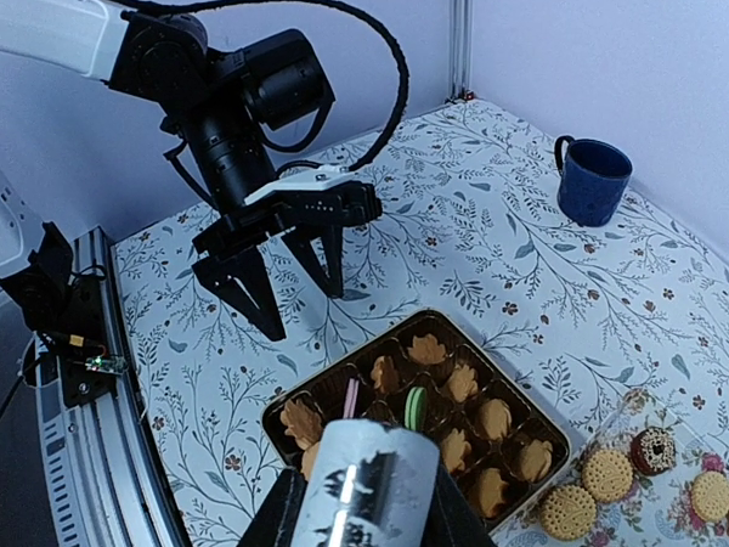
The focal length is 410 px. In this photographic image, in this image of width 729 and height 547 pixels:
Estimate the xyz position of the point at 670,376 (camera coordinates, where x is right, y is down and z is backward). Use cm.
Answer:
(31.6, 10.6, -34.0)

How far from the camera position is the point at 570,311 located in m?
0.407

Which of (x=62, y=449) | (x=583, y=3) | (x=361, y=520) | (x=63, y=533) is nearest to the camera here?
(x=361, y=520)

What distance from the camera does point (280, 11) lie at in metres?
0.522

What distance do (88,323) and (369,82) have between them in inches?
23.25

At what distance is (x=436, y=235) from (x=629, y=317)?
25.0 centimetres

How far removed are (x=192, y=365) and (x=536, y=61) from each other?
687mm

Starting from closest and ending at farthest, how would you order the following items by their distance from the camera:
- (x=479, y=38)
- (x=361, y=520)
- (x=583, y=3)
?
(x=361, y=520), (x=583, y=3), (x=479, y=38)

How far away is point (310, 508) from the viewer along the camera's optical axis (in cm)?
6.7

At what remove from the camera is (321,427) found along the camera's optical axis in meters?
0.311

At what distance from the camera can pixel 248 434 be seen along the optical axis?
34.8 cm

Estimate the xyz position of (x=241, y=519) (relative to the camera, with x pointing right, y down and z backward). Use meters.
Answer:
(-0.103, 0.206, -0.295)

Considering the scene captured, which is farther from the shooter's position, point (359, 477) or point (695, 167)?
point (695, 167)

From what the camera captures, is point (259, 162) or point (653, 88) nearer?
point (259, 162)

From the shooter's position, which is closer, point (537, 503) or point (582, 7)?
point (537, 503)

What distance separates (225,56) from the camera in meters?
0.286

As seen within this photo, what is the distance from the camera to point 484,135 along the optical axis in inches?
25.40

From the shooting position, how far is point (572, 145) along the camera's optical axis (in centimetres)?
47.2

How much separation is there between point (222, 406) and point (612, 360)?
389 millimetres

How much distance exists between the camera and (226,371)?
393mm

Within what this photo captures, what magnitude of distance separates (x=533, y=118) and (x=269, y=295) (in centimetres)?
60.8

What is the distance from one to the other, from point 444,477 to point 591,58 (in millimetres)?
654

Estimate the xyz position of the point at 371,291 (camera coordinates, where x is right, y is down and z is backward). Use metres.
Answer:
(0.007, 0.019, -0.449)
